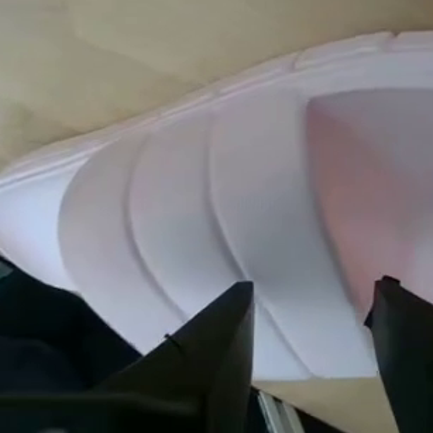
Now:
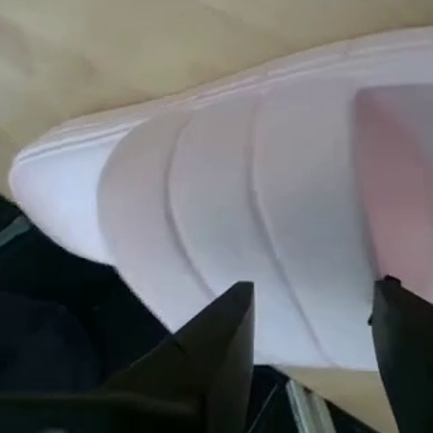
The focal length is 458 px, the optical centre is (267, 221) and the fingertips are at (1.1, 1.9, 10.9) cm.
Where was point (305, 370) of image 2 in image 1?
[271, 380]
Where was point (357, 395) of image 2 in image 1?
[329, 402]
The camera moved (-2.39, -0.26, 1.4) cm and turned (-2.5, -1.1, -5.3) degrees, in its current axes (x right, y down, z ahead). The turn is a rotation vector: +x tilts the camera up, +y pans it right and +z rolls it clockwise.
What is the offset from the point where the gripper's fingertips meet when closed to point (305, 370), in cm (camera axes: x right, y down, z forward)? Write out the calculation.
Match in image 1: (271, 380)
Lens distortion: small
With the camera's turn undone = (271, 380) rotated by (2.5, 1.1, 5.3) degrees = (266, 358)
Shift in x = 266 - 305 = -39 px
Pixels from centre = 266 - 267 = -1 px
Depth = (focal length · move right - pixels from centre · move ahead) / shift = (458 · (-2.39) - (-1) · 1.4) / (-39) = (-1094.62 - (-1.4)) / (-39) = -1093.22 / (-39) = 28.0 cm
Right of the camera = (x - centre x) · depth / focal length = (305 - 267) · 28.0 / 458 = 2.3 cm
Down from the camera = (y - centre y) · depth / focal length = (370 - 221) · 28.0 / 458 = 9.1 cm
Offset = (right, down, depth) - fingertips = (2.3, 9.1, 28.0) - (1.1, 1.9, 10.9) = (1.2, 7.2, 17.1) cm
Between the fingers? no
